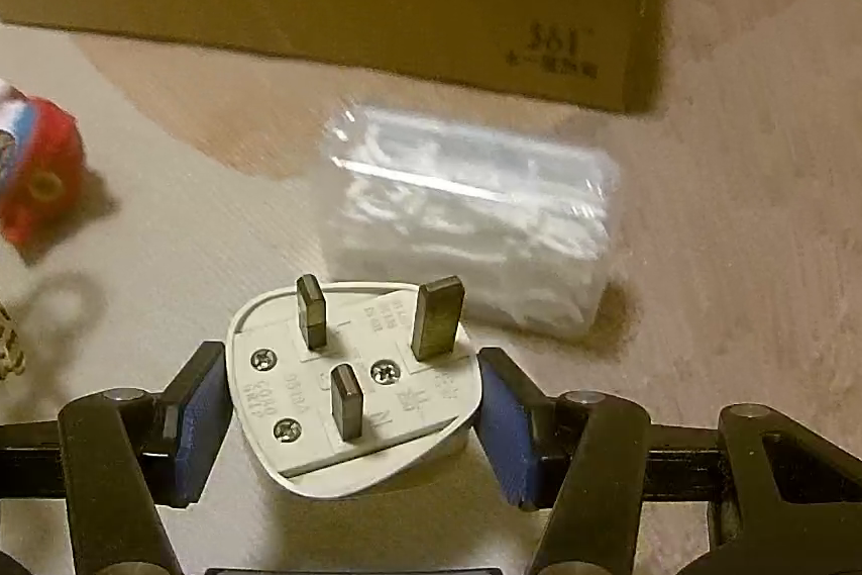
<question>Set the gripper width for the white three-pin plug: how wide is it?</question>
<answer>43 mm</answer>
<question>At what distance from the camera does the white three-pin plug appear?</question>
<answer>119 mm</answer>
